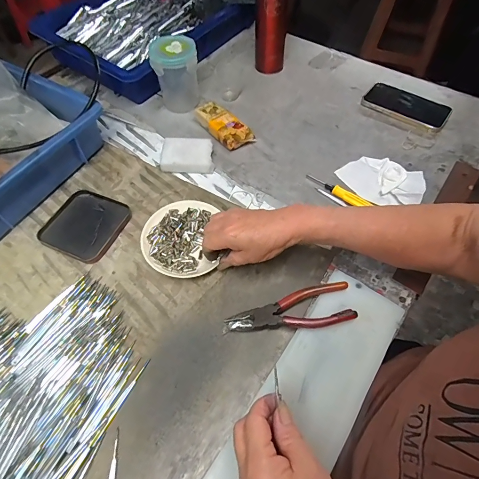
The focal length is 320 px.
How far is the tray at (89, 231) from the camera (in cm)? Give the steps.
Edges: (106, 196), (64, 254)
Actual size parallel to the image plane ≈ 10.4 cm
Apparent size = √((106 - 64)² + (254 - 196)²) = 72 px
Depth = focal length × actual size / apparent size = 320 × 10.4 / 72 = 46.2 cm
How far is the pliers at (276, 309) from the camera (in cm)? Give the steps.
Edges: (225, 319), (344, 289)
Actual size parallel to the image plane ≈ 14.5 cm
Apparent size = √((344 - 225)² + (319 - 289)²) = 123 px
Depth = focal length × actual size / apparent size = 320 × 14.5 / 123 = 37.7 cm
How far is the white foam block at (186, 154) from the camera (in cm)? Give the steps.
Edges: (159, 162), (213, 164)
Actual size parallel to the image plane ≈ 9.0 cm
Apparent size = √((213 - 159)² + (164 - 162)²) = 54 px
Depth = focal length × actual size / apparent size = 320 × 9.0 / 54 = 53.3 cm
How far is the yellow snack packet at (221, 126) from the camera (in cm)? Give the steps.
Edges: (200, 105), (245, 144)
Actual size parallel to the image plane ≈ 10.5 cm
Apparent size = √((245 - 200)² + (144 - 105)²) = 60 px
Depth = focal length × actual size / apparent size = 320 × 10.5 / 60 = 56.0 cm
